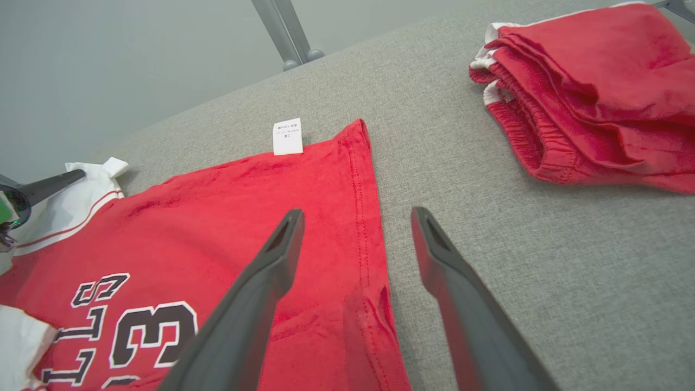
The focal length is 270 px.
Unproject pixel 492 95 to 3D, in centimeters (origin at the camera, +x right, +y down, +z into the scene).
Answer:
(11.4, -7.9, 20.7)

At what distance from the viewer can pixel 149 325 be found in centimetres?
18.9

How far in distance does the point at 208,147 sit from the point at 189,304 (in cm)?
17.0

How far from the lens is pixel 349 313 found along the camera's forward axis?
14.9 cm

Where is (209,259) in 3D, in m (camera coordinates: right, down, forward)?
(-0.107, 0.050, 0.205)

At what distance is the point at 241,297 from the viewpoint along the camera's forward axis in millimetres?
69

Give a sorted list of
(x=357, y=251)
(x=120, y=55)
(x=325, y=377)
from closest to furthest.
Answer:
(x=325, y=377)
(x=357, y=251)
(x=120, y=55)

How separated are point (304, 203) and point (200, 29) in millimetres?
523

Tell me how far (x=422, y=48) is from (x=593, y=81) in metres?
0.188

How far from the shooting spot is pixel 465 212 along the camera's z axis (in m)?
0.175

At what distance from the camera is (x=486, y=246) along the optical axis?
0.162 m

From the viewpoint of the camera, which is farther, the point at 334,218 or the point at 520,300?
the point at 334,218

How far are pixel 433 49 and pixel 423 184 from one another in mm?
174

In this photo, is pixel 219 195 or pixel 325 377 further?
pixel 219 195

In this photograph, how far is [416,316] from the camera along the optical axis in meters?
0.153

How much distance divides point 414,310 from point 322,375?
2.40 inches

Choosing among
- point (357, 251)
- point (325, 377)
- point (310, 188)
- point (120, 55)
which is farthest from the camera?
point (120, 55)

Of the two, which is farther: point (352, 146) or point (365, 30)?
point (365, 30)

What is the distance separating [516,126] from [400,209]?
10.4cm

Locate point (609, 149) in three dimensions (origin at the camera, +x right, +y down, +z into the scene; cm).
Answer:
(14.4, -2.5, 14.0)

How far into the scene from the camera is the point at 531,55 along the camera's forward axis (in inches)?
6.65

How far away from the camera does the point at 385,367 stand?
12.8cm

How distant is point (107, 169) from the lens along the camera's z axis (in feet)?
0.959
